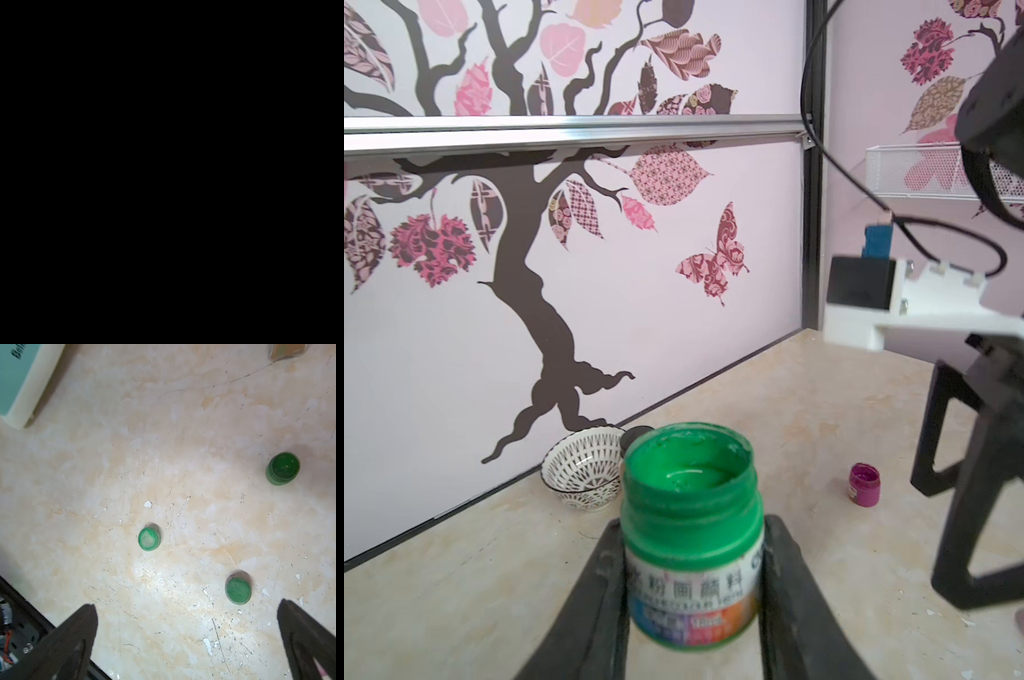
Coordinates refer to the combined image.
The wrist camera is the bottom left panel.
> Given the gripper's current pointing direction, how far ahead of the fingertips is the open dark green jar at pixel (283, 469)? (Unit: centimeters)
The open dark green jar at pixel (283, 469): 14.5 cm.
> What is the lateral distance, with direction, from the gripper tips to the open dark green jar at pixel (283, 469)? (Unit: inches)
Approximately 4.2 in to the right.
